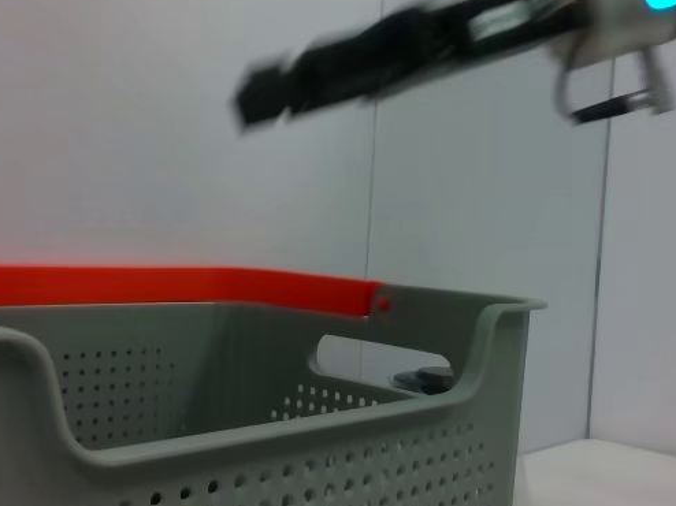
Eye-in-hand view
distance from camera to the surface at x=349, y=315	52.2 cm.
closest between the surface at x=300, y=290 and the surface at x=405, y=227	The surface at x=300, y=290.
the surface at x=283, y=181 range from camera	62.1 cm.
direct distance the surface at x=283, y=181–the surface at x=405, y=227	14.1 cm.
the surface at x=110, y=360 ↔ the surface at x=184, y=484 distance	27.8 cm.
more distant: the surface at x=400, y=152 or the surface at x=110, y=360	The surface at x=400, y=152.
